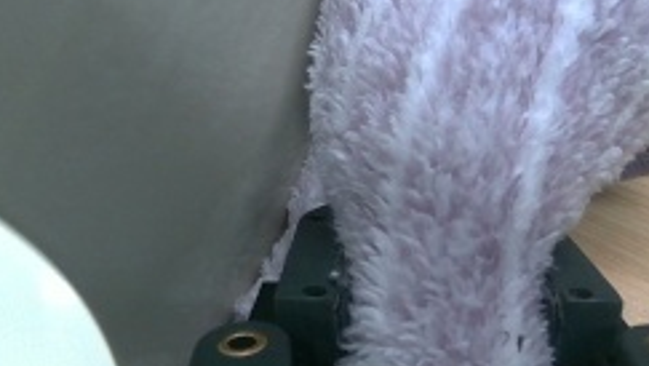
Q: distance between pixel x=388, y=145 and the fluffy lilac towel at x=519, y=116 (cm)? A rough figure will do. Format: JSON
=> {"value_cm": 2}
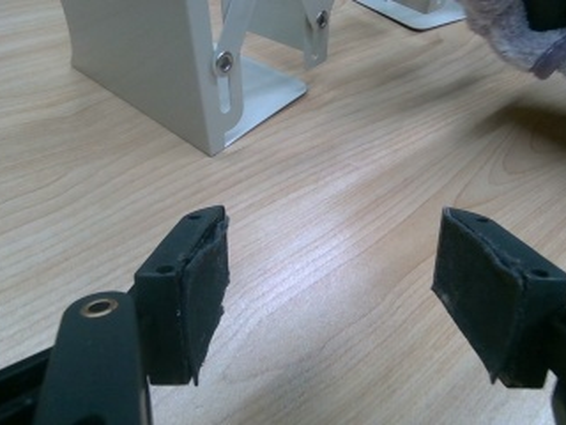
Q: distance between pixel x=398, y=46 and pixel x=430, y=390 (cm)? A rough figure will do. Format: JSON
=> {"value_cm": 25}
